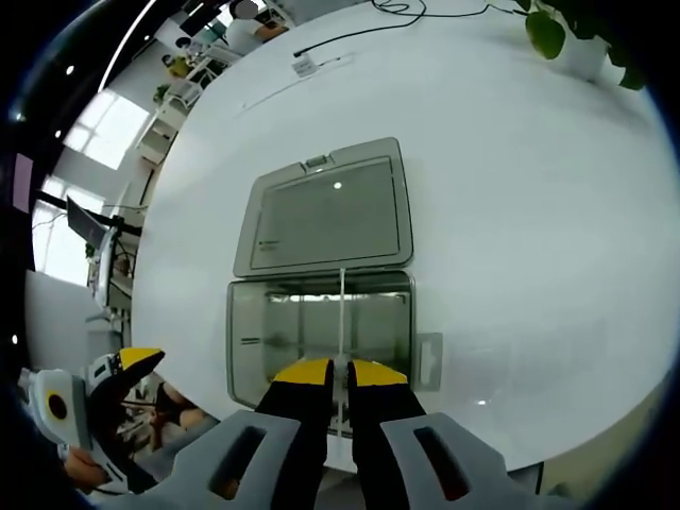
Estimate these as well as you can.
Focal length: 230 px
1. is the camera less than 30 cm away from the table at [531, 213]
yes
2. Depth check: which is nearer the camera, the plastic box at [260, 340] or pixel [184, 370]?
plastic box at [260, 340]
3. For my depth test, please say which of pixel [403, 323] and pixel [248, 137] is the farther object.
pixel [248, 137]
